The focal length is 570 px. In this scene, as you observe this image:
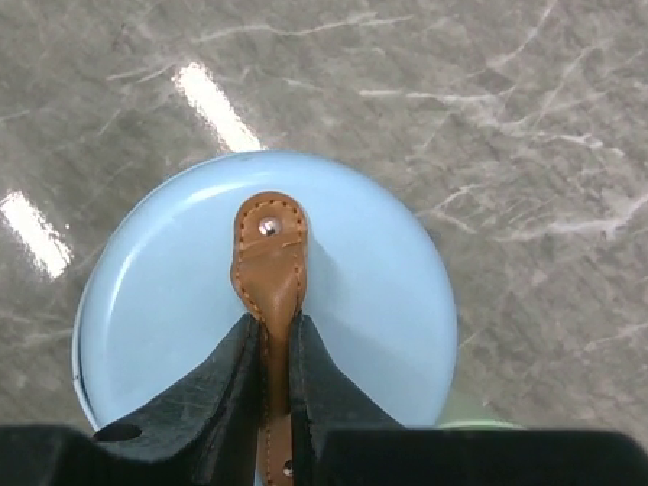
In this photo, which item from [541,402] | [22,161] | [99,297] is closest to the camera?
[99,297]

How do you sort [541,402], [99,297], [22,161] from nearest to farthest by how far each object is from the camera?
[99,297], [22,161], [541,402]

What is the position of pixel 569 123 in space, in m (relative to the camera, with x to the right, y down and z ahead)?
(0.152, -0.074, 0.360)

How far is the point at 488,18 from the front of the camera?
357mm

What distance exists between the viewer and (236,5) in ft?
1.116

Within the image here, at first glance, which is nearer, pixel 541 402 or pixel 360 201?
pixel 360 201

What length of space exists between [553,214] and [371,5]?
0.170 m

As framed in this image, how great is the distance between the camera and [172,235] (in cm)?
15.1

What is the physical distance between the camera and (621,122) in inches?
14.31

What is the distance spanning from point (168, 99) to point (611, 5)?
281mm

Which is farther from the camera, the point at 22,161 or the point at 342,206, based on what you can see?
the point at 22,161

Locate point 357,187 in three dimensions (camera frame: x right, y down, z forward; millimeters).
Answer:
(9, -15, 159)

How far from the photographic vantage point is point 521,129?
14.03 inches

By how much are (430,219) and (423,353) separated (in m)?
0.200

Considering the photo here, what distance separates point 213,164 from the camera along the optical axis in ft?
0.515

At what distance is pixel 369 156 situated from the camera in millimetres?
345

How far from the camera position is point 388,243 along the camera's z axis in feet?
0.519

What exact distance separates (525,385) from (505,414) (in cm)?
2.2

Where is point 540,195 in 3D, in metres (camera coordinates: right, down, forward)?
(0.133, -0.029, 0.356)

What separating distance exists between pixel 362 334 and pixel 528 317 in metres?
0.229

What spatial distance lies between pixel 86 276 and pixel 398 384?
0.763 ft

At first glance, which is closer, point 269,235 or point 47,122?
point 269,235

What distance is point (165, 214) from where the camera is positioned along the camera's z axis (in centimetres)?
15.1
